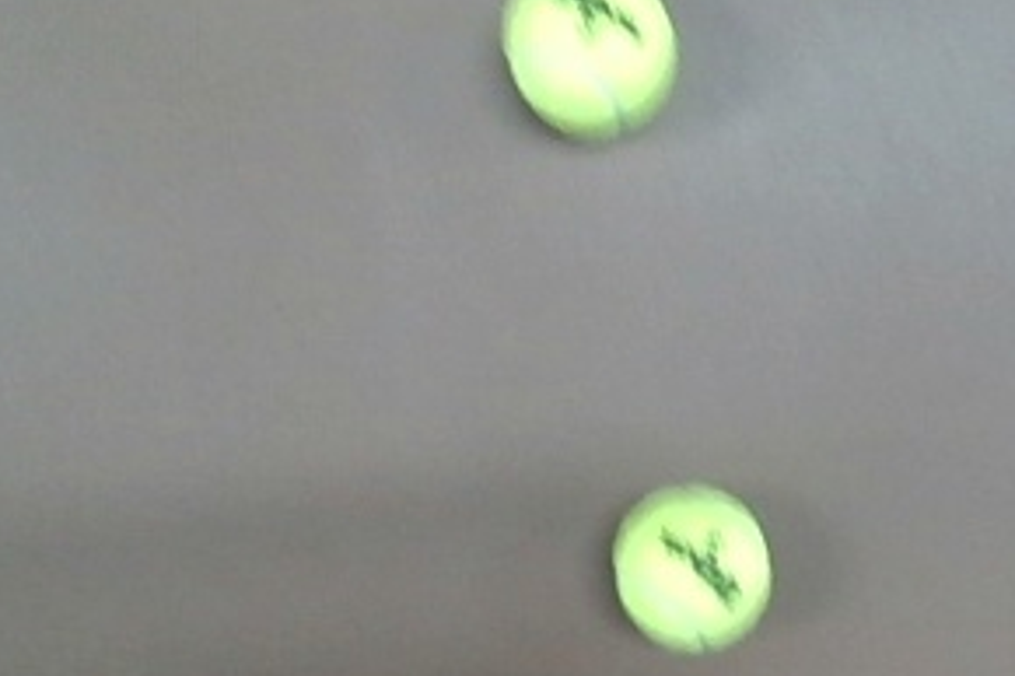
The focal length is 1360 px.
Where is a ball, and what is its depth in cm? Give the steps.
Pixel: (589, 36)
Edge pixels: (516, 79), (664, 5)
Span in the image = √((664 − 516)² + (79 − 5)²) = 165 px
Actual span ≈ 6.7 cm
Distance = focal length × actual span ÷ span in the image = 1360 × 6.7 ÷ 165 = 55.2 cm
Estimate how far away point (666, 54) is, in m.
0.554
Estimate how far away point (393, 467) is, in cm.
63.1
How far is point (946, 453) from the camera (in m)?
0.632
